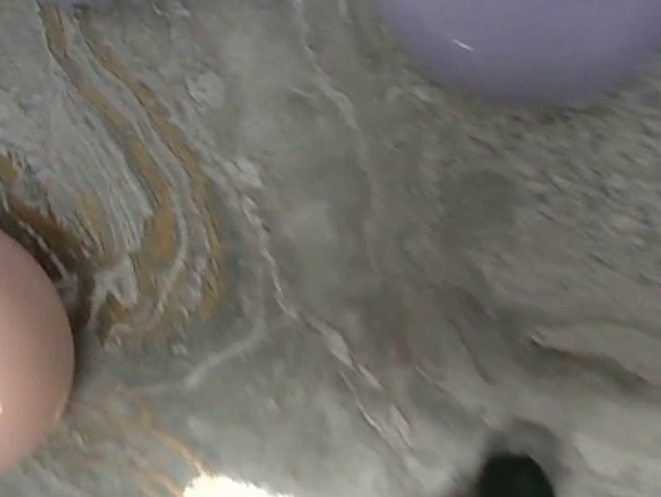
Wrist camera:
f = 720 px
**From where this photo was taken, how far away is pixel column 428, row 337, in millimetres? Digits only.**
122

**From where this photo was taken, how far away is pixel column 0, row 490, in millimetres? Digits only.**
148

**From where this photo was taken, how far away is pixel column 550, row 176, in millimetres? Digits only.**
114

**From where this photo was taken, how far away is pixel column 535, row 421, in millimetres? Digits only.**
119

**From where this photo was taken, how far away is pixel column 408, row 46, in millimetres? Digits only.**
105

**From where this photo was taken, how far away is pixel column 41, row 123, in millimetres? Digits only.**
136

